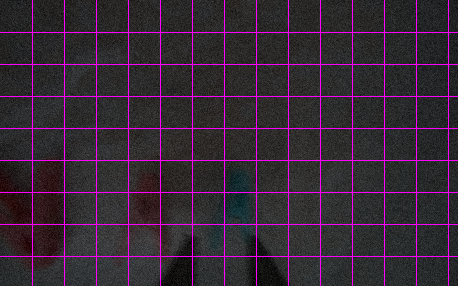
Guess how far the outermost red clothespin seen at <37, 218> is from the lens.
Its depth is about 8.1 cm.
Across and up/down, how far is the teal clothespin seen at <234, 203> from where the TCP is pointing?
Translate 0.7 cm to the right and 1.2 cm up.
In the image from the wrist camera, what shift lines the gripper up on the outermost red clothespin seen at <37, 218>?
Shift 9.5 cm to the left and 2.3 cm up.
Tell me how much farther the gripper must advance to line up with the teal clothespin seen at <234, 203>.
1.7 cm from the fingertips.
